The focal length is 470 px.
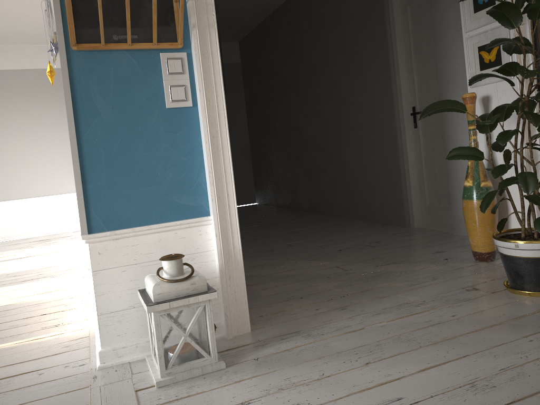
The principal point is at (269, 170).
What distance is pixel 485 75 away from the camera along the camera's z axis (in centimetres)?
253

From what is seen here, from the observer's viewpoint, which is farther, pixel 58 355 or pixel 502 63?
pixel 502 63

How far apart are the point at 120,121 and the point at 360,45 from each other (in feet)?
11.5

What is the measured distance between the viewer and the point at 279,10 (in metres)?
6.79

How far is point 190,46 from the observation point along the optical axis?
2.23 metres

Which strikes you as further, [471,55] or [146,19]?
[471,55]

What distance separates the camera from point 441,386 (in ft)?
5.27

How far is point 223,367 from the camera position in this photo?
1918 mm

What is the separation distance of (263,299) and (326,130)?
11.2ft

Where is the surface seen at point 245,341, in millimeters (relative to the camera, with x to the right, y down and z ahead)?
(-114, 800, 2177)

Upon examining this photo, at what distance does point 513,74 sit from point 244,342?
6.28 feet

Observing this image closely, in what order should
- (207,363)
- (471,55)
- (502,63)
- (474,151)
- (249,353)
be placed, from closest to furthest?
1. (207,363)
2. (249,353)
3. (474,151)
4. (502,63)
5. (471,55)

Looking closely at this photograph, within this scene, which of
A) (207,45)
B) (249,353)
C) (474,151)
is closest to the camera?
(249,353)

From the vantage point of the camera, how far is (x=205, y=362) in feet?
6.28

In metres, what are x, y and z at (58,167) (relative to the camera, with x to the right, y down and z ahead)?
(-3.40, -0.05, 7.50)

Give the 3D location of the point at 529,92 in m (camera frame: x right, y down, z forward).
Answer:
(1.34, -0.40, 2.41)

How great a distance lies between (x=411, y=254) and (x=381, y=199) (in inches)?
57.9

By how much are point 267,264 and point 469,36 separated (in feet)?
7.36

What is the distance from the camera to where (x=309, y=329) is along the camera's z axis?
88.2 inches

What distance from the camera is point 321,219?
581cm

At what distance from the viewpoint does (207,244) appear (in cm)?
225

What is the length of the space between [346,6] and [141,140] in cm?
372

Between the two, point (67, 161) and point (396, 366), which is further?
point (67, 161)
